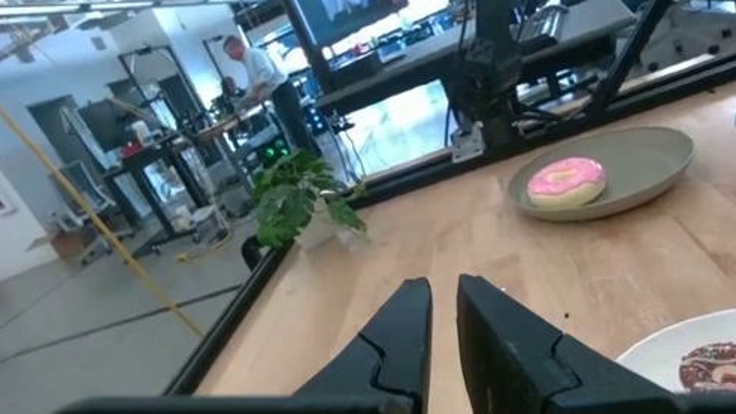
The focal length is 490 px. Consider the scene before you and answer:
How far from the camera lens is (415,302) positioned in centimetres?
8.9

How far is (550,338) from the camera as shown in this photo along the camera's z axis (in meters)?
0.072

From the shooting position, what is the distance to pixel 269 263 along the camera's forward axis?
0.667 m

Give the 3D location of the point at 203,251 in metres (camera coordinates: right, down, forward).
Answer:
(-1.155, 0.316, 3.479)

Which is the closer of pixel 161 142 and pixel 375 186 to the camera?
pixel 375 186

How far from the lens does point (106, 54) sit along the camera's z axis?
424.4 cm

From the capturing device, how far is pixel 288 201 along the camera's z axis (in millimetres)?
632

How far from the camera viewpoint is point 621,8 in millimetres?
988

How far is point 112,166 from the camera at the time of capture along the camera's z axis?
381.9 centimetres

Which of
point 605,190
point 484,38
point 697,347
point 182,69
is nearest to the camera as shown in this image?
point 697,347

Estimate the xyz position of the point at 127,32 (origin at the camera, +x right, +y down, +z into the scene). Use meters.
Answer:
(-2.064, -1.505, 4.235)

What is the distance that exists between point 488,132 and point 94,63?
176.41 inches

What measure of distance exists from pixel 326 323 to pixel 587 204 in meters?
0.282

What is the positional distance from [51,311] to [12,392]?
1206mm

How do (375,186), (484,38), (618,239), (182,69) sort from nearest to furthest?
(618,239)
(484,38)
(375,186)
(182,69)

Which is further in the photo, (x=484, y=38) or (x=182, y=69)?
(x=182, y=69)

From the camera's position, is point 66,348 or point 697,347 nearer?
point 697,347

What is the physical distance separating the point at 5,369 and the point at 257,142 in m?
2.148

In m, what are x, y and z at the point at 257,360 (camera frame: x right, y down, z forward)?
(-0.106, 0.149, 0.475)

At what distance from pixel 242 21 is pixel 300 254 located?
4.020 meters

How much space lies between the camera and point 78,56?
4.183 m

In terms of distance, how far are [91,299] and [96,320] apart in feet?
1.856

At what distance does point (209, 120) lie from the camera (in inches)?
152.10
